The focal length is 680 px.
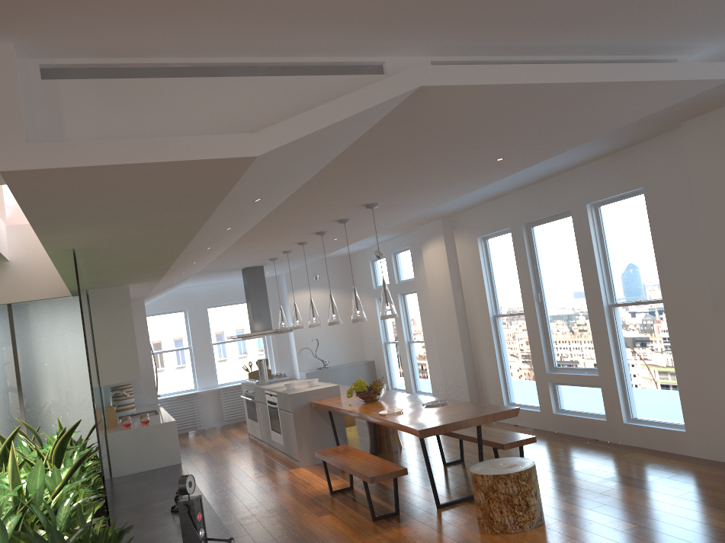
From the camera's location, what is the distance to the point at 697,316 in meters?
5.52

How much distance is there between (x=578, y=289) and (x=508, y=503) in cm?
303

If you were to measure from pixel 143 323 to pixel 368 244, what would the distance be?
3734 mm

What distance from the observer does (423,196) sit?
5.77 metres

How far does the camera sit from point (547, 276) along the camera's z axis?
7.39 m

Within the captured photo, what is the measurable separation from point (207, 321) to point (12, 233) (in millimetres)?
5301

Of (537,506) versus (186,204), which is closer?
(186,204)

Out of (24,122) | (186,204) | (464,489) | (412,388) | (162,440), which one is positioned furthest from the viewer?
(412,388)

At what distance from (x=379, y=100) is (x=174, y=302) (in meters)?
9.93

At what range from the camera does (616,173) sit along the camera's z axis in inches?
243

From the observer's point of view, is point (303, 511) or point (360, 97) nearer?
point (360, 97)

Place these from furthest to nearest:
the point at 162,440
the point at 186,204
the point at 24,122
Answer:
the point at 162,440 → the point at 186,204 → the point at 24,122

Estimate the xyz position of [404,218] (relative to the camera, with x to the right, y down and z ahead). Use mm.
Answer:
(435, -554, 7027)

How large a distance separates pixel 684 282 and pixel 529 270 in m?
2.12

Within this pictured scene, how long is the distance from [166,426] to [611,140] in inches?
198

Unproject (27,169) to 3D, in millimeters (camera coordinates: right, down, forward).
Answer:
(-1126, -343, 2263)

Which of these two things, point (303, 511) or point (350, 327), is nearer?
point (303, 511)

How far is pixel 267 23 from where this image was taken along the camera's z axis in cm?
245

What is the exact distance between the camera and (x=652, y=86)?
3.41 meters

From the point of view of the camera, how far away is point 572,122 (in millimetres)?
3927

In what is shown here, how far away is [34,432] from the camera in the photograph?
662 cm

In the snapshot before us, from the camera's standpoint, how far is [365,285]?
1219 cm

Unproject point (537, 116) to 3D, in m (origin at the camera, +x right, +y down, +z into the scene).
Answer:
(0.94, -0.83, 3.64)
